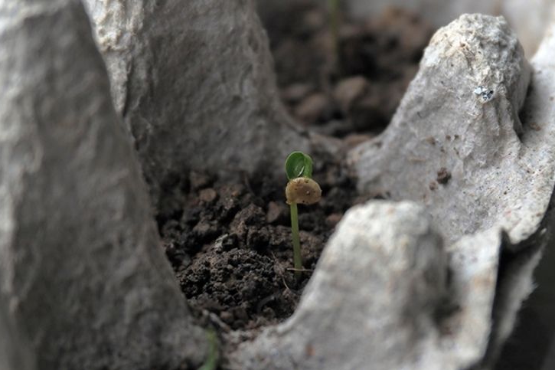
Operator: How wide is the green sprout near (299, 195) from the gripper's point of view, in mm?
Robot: Looks like 5 millimeters.
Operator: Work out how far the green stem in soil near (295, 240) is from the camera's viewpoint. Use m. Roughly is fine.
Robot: The green stem in soil near (295, 240) sits about 0.20 meters away.
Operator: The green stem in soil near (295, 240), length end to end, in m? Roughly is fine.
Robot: About 0.01 meters, I think.
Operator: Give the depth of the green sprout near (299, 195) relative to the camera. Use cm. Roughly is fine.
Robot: Around 19 centimeters.
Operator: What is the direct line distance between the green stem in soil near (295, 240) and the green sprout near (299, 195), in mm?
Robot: Somewhere around 8 millimeters.
